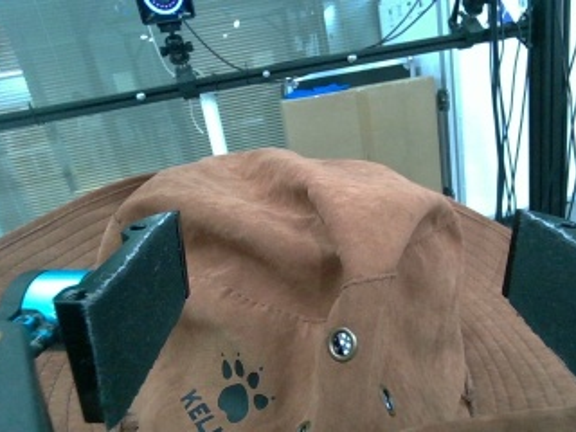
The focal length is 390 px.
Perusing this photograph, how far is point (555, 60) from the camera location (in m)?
1.181

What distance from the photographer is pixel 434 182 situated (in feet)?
5.561

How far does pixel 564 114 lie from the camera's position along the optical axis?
4.027ft

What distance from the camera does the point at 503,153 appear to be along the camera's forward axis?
1.249 meters

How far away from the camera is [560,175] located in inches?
50.88

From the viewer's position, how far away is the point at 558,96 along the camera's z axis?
1218 mm

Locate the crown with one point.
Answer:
(310, 243)
